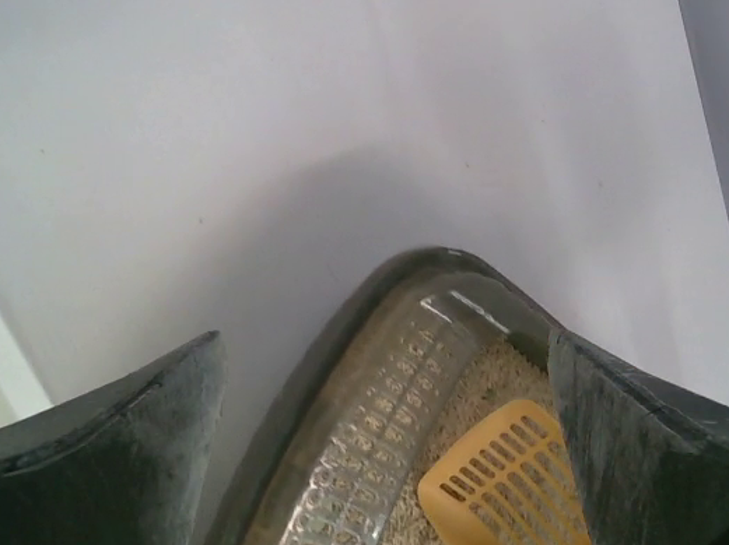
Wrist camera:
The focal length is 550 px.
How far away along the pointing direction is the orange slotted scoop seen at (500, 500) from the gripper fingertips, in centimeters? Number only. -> 2.3
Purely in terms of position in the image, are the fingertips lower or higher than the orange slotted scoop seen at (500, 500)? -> higher
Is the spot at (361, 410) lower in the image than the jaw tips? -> yes
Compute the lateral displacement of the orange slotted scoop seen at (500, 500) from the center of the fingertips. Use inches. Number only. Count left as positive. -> -2.6
